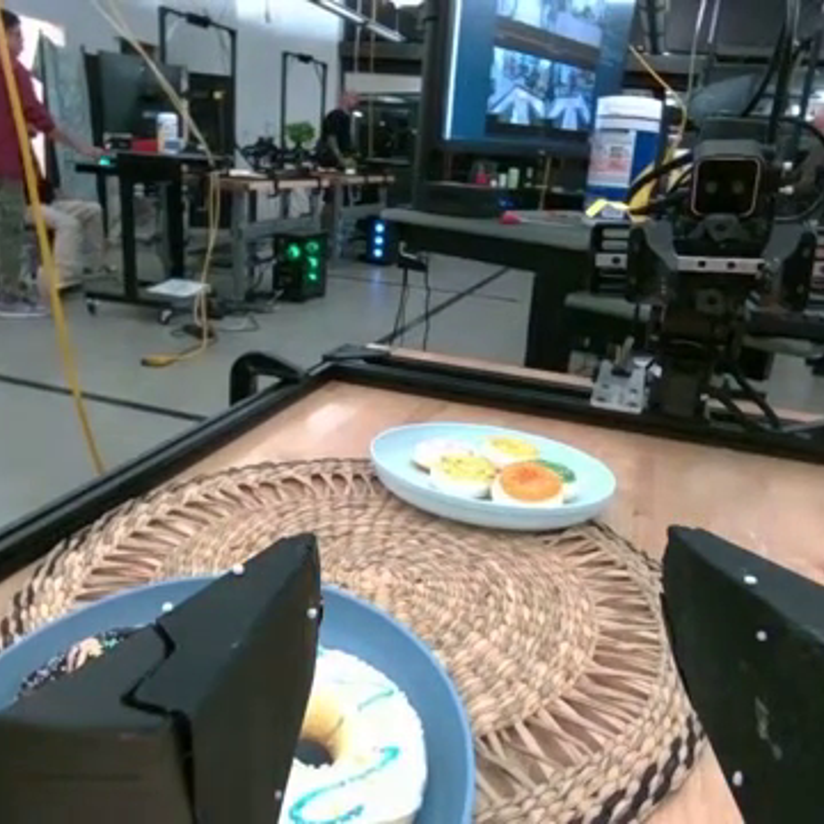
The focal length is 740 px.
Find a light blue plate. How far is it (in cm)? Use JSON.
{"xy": [506, 516], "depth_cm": 48.6}
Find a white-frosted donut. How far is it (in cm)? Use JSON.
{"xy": [362, 722], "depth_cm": 26.6}
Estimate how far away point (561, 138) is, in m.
1.434
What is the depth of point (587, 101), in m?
1.466
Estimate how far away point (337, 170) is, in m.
4.920
